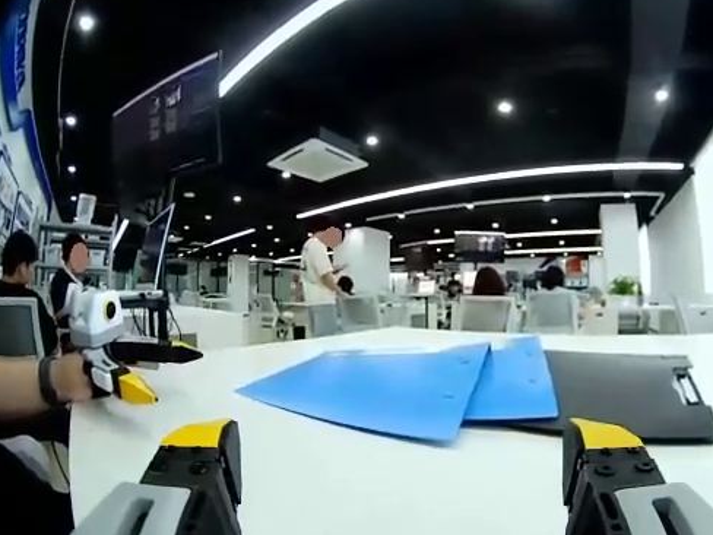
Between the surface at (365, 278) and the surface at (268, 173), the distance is 2.4 meters.
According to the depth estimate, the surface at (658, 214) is 3.7 meters from the camera.
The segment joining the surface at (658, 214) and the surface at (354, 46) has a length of 6.0 meters.
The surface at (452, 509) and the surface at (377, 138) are 3.8 meters apart.
